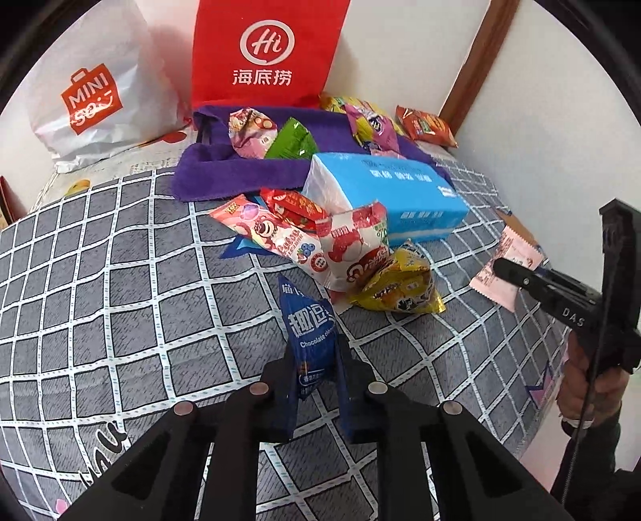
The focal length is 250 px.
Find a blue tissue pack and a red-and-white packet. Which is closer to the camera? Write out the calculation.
Blue tissue pack: at (384, 192), depth ≈ 18.8 cm
Red-and-white packet: at (356, 244), depth ≈ 16.1 cm
Comparison: 16.1 < 18.8
Closer to the camera: red-and-white packet
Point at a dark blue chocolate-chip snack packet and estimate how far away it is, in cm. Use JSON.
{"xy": [310, 330], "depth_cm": 10.3}
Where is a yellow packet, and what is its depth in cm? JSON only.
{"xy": [400, 283], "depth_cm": 16.3}
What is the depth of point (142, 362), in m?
0.125
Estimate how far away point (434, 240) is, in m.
0.260
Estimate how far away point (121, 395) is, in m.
0.106
